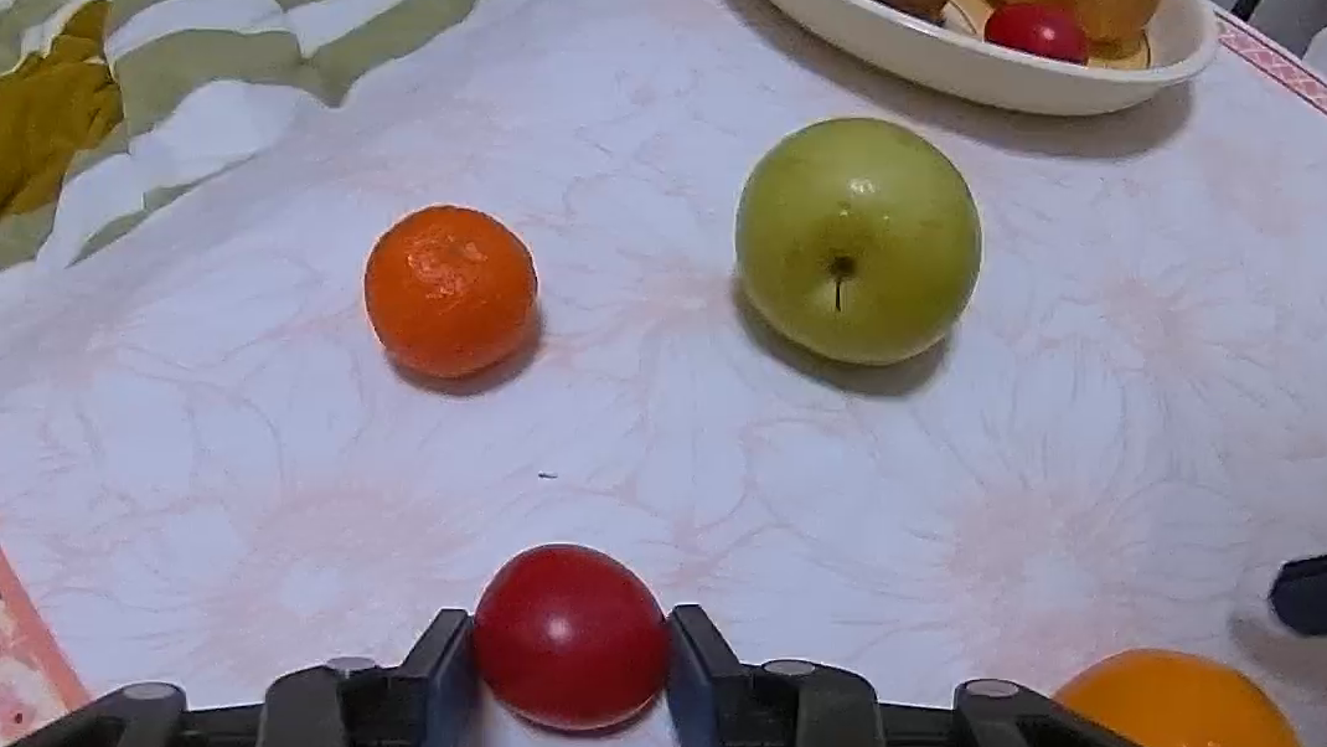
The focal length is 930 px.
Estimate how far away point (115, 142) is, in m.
0.485
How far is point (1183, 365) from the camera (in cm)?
21.0
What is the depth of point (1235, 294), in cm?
22.5
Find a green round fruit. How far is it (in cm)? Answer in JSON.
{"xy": [858, 220], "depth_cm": 17.4}
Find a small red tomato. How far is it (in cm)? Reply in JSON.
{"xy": [569, 629], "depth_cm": 14.2}
